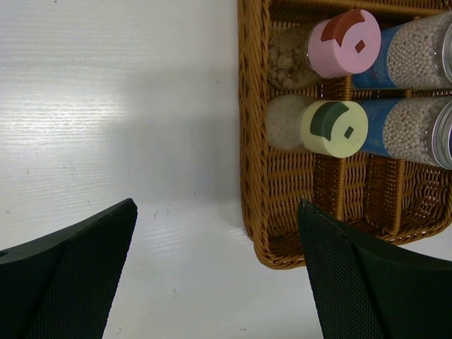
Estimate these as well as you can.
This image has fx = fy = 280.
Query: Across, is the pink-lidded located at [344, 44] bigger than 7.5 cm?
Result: no
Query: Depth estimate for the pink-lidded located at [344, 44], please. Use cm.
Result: 20.9 cm
